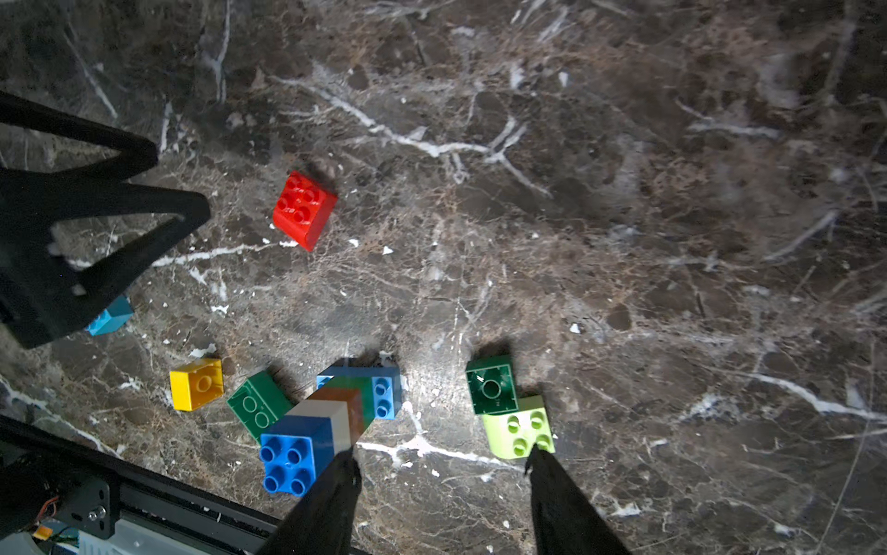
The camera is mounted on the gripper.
**To put the dark green brick at 488,373 on the opposite side of the blue square brick at 297,452 in the camera's view, should it be moved right or left?
(A) left
(B) right**
A

**If I slice the image with a vertical cut through the gripper, which piece, right or left, would contain the blue lego brick at 115,318?
(A) right
(B) left**
B

**If this photo were rotated a full 360 degrees, would the blue lego brick at 115,318 end up to the right or left of the blue square brick at 297,452?
(A) right
(B) left**
B

**Reading the photo as a north-up map, which of the blue lego brick at 115,318 or the blue square brick at 297,452 would you reach first when walking in from its northern edge?
(A) the blue square brick
(B) the blue lego brick**
B

**Suppose a fan blew on the red box at 303,209 from the side that faces away from the centre of the picture. Which way would it get pushed, right or left?
(A) left
(B) right**
B

